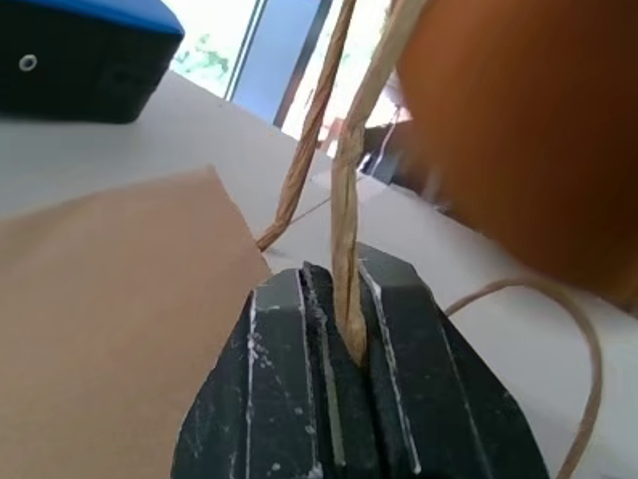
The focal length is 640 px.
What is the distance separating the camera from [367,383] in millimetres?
66

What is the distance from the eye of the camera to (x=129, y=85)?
51.9 cm

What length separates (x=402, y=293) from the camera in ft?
0.242

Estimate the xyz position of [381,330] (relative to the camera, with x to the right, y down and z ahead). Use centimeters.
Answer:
(0.7, 1.0, 6.8)

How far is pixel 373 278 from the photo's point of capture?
76 millimetres

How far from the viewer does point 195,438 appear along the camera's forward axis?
0.061m

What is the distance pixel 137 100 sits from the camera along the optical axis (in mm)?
539

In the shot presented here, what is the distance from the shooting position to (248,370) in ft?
0.214

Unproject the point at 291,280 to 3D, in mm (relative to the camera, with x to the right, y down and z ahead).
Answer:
(-4, 5, 80)

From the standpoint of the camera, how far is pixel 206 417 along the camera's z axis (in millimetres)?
63

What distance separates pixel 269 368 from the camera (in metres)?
0.065

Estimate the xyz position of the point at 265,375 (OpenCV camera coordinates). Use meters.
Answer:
(-0.005, 0.014, 0.064)
